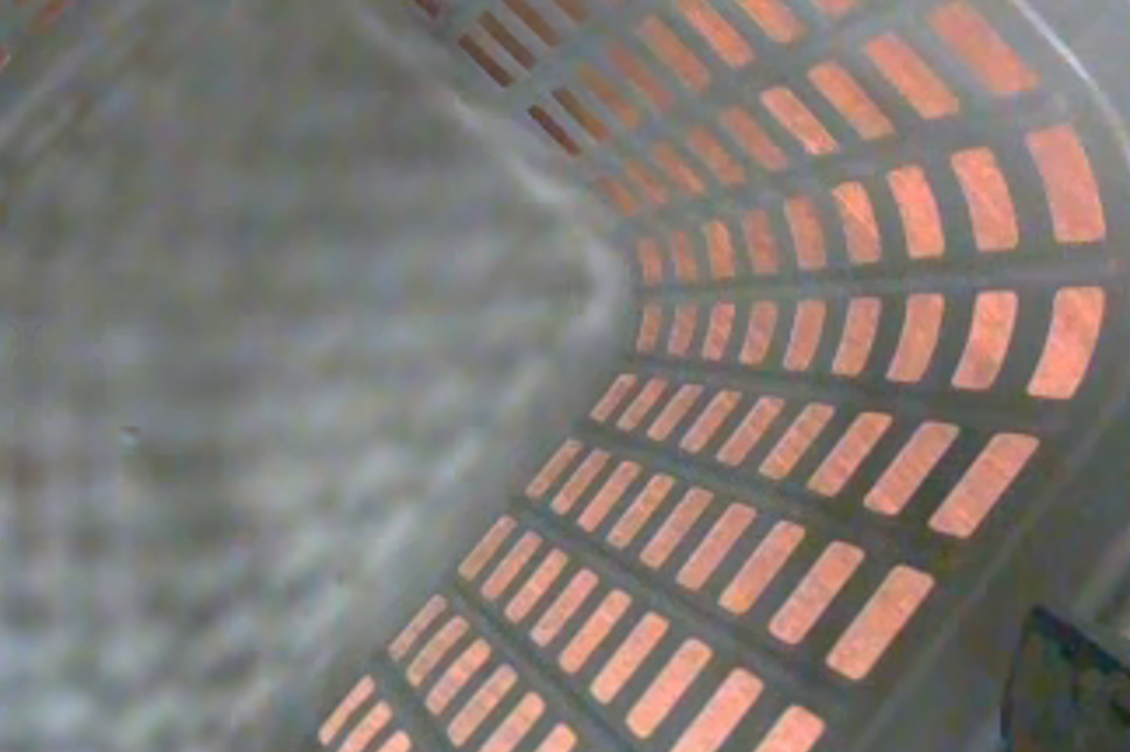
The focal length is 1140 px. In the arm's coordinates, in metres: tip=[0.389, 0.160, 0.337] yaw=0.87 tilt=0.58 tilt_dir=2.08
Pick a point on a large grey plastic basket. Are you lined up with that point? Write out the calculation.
Large grey plastic basket: at (250, 155)
Spot straight below the gripper: (253, 436)
Offset right in the image ≈ -0.004 m
Offset up in the image ≈ 0.100 m
Image right, in the arm's axes = (cos(yaw), sin(yaw)) = (cos(0.87), sin(0.87)) = (0.645, 0.764)
Image up, in the arm's axes = (-sin(yaw), cos(yaw)) = (-0.764, 0.645)
Move = offset right × image right + offset up × image up = -0.004 × (0.645, 0.764) + 0.100 × (-0.764, 0.645) = (-0.079, 0.061) m
Target = tip + move = (0.389, 0.160) + (-0.079, 0.061) = (0.310, 0.221) m
Length of the move = √((-0.079)² + 0.061²) = 0.100 m
Lined up (within 0.02 m)? 0.100 ≥ 0.02, so no
